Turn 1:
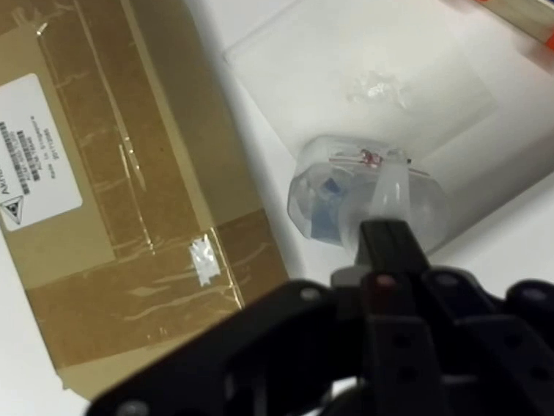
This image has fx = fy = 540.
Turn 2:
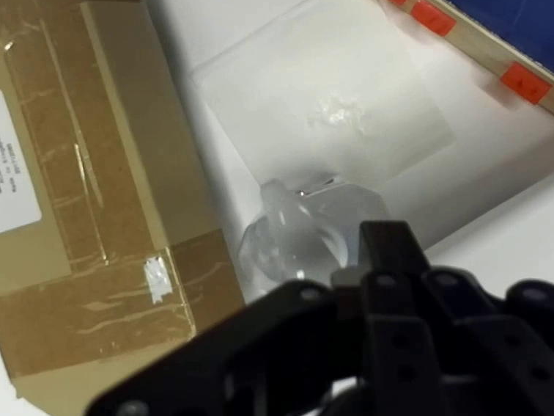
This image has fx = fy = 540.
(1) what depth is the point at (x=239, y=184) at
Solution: around 35.1 cm
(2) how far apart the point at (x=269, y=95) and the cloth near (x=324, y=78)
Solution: around 3.7 cm
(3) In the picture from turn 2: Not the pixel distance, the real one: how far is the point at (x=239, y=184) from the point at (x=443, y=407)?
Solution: around 28.0 cm
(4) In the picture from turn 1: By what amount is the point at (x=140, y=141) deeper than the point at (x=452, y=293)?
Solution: around 16.0 cm
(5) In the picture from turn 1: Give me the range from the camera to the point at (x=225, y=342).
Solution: around 10.4 cm
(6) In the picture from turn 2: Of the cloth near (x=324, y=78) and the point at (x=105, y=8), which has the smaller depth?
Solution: the point at (x=105, y=8)
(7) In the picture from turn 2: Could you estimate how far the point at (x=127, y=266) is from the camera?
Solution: around 29.6 cm
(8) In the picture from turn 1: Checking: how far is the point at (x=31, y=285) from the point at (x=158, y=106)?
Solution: around 12.6 cm
